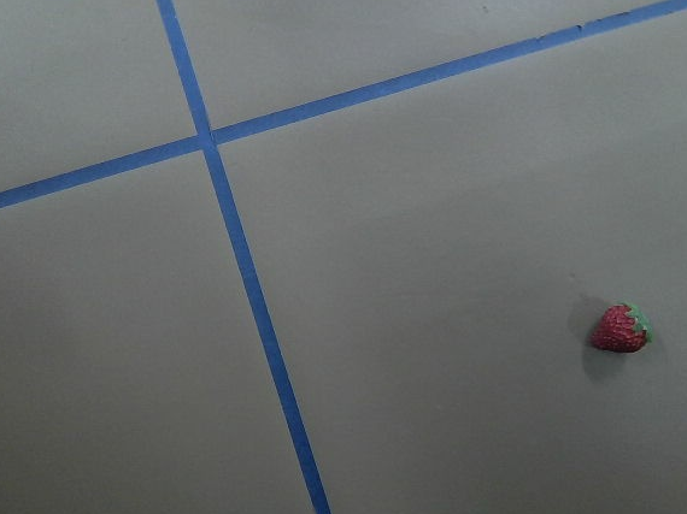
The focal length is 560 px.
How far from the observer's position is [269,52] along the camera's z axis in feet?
1.224

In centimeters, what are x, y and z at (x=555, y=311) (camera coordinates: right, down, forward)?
(14.3, 3.7, 37.7)

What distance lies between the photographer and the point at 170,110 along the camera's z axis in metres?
0.369

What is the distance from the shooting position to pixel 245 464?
0.365 meters

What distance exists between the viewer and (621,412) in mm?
377

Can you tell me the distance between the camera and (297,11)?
37.5 centimetres

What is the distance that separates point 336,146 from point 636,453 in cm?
29.0

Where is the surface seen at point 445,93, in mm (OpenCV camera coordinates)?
(69, -111, 378)

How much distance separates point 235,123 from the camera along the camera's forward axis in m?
0.371

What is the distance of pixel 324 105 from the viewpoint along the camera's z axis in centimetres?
37.4

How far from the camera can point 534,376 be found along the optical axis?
37.5 cm

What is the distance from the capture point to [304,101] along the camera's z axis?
37.3 centimetres

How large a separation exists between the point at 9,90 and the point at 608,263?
0.413m

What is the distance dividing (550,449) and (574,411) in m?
0.030

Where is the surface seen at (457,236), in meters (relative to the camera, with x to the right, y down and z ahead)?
(0.077, -0.014, 0.375)

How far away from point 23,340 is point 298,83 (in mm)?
242

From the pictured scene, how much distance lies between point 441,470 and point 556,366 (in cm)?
10.3

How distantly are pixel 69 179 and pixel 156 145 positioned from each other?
6.0 centimetres
